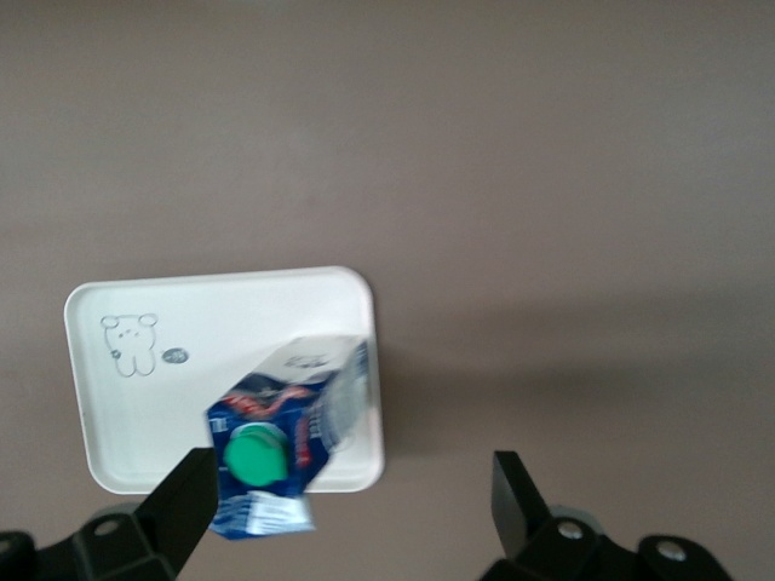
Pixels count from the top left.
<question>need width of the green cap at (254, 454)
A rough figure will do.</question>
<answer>~3 cm.</answer>
